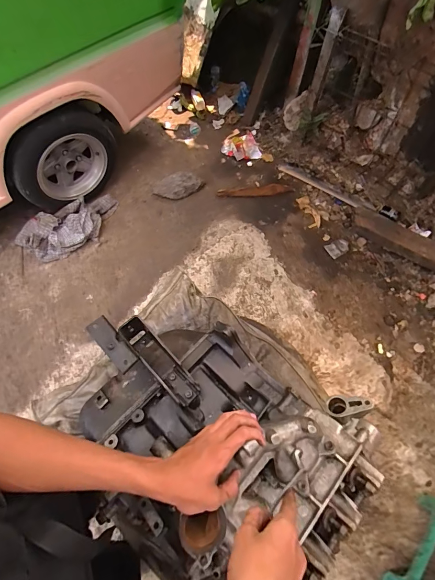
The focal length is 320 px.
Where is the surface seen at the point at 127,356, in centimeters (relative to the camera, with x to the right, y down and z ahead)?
(-16.6, 11.7, 60.2)

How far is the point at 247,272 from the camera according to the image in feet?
5.107

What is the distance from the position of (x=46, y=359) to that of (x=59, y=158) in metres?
0.896

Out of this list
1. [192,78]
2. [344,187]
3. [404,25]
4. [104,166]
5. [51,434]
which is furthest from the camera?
[192,78]

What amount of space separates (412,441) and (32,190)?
188.1cm

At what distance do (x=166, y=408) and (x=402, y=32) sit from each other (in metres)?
1.491

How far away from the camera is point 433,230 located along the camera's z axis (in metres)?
1.568

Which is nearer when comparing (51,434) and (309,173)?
(51,434)

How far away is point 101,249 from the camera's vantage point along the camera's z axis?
157.0 centimetres

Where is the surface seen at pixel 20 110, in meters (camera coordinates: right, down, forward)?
(-0.731, -0.666, 1.081)

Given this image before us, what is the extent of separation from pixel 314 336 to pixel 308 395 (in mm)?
696

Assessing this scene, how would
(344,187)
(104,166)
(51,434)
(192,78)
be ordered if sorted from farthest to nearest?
(192,78) > (344,187) > (104,166) > (51,434)

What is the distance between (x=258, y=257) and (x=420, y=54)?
101.4cm

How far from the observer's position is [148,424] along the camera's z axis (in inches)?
24.84

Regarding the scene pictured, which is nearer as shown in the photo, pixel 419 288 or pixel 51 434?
pixel 51 434

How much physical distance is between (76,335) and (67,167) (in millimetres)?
797

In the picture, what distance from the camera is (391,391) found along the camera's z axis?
1.381m

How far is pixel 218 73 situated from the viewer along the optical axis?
1.966m

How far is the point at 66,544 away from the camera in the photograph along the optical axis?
15.40 inches

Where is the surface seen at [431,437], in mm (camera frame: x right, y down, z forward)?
(781, 530, 1322)

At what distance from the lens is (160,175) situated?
171.8 cm

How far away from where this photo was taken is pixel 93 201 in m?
1.646

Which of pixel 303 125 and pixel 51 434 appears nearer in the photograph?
pixel 51 434
